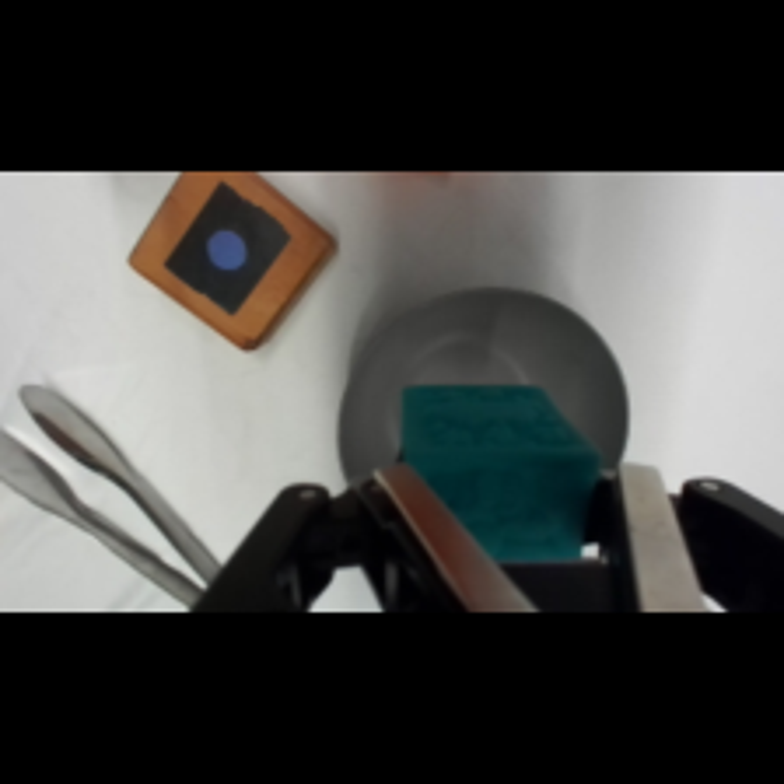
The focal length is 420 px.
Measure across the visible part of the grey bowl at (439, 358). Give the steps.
True span ≈ 16.4 cm
Opposite edges: (345, 389), (617, 371)
Span in the image = sqrt((617 - 345)^2 + (389 - 371)^2) = 273 px
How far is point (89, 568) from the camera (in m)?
0.334
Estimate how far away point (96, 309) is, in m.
0.291
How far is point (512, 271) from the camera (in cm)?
29.1
